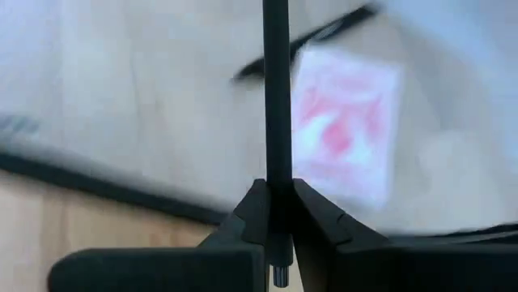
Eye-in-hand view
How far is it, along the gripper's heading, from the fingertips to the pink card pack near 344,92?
91 mm
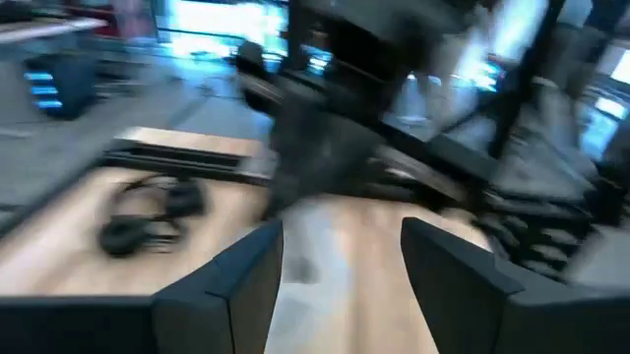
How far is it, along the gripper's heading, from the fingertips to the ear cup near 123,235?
297 mm
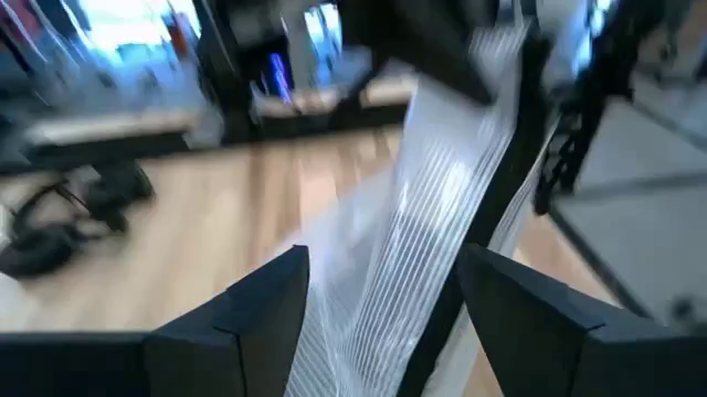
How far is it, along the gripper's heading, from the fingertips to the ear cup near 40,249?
243 mm
